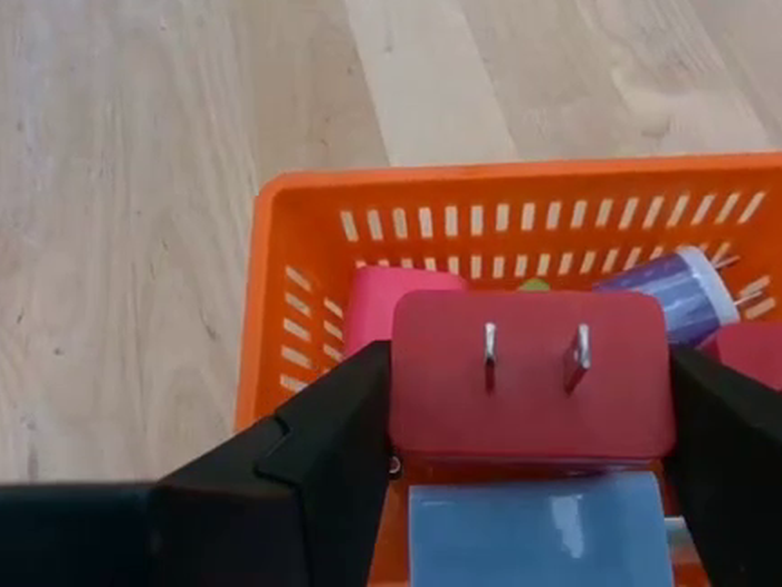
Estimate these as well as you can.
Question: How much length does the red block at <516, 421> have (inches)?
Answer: Roughly 1.7 in at its longest.

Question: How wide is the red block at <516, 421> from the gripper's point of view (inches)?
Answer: Roughly 1.0 in.

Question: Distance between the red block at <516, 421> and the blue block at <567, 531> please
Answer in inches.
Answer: Looks like 0.9 in.

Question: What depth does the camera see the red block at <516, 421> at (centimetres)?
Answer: 9.0 cm, roughly.

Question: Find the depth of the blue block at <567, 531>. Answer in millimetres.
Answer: Maybe 97 mm.

